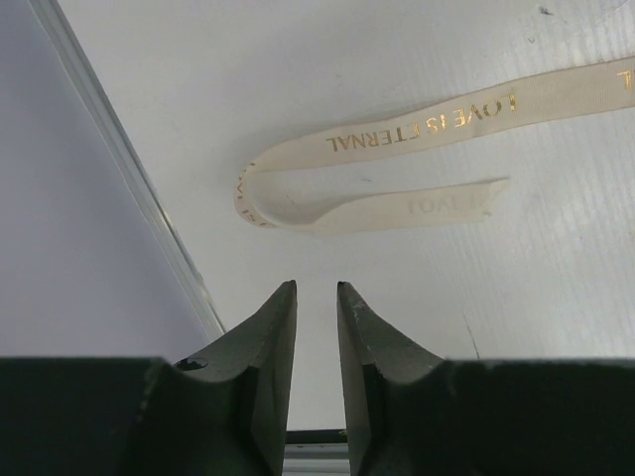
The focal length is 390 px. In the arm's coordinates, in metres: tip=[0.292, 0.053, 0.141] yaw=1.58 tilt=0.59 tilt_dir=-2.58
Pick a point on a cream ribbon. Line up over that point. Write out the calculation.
Cream ribbon: pixel (596, 88)
Where the gripper would land: (380, 201)
Offset right in the picture ≈ 0.108 m
Offset up in the picture ≈ 0.070 m
Picture right, in the arm's axes = (cos(yaw), sin(yaw)) = (cos(1.58), sin(1.58)) = (-0.009, 1.000)
Picture up, in the arm's axes = (-sin(yaw), cos(yaw)) = (-1.000, -0.009)
Move = offset right * picture right + offset up * picture up = 0.108 * (-0.009, 1.000) + 0.070 * (-1.000, -0.009) = (-0.071, 0.107) m
Goal = tip + move = (0.292, 0.053) + (-0.071, 0.107) = (0.221, 0.160) m
Distance to move = sqrt((-0.071)^2 + 0.107^2) = 0.128 m
Already lined up (within 0.02 m)? 0.128 >= 0.02, so no
